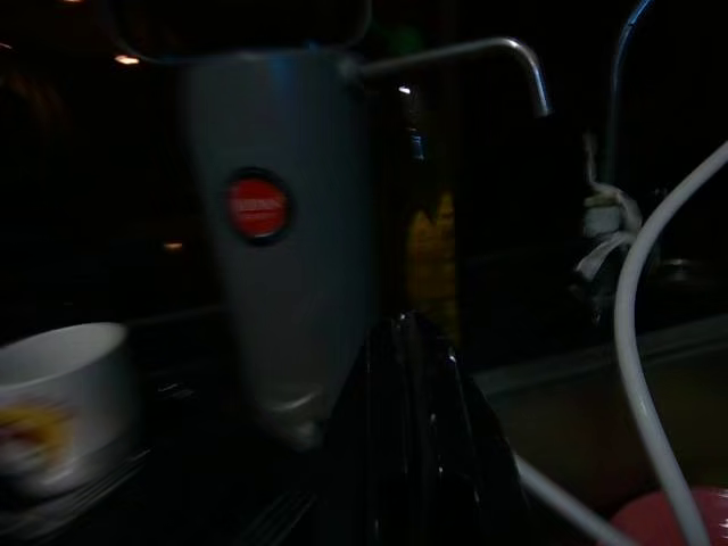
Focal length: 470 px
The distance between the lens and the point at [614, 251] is 0.416 m.
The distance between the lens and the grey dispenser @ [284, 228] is 0.285 m.
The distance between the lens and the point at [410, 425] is 0.073 m.
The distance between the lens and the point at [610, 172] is 0.424 m.
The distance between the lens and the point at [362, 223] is 0.308 m.
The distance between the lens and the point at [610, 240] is 0.415 m.
